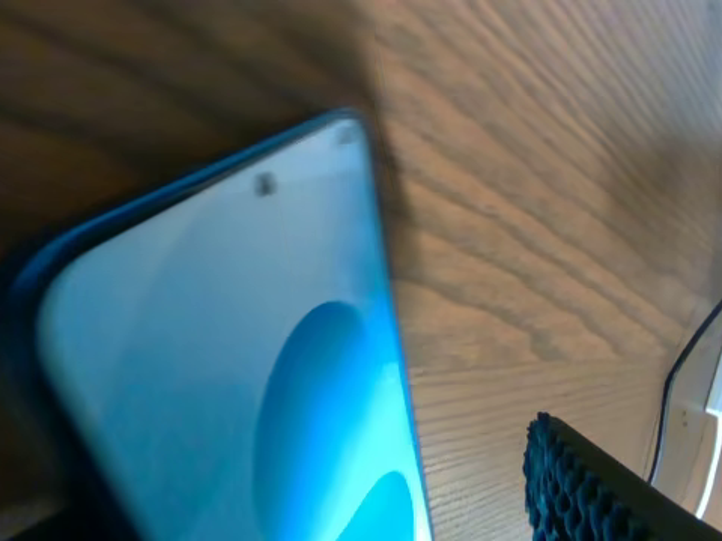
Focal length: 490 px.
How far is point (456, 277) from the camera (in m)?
0.143
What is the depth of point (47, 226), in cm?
7.0
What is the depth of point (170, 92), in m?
0.078
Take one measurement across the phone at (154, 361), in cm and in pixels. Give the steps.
Actual span ≈ 7.4 cm
Endpoints: (13, 384), (396, 323)
Apparent span = √((396 − 13)² + (384 − 323)²) = 388 px
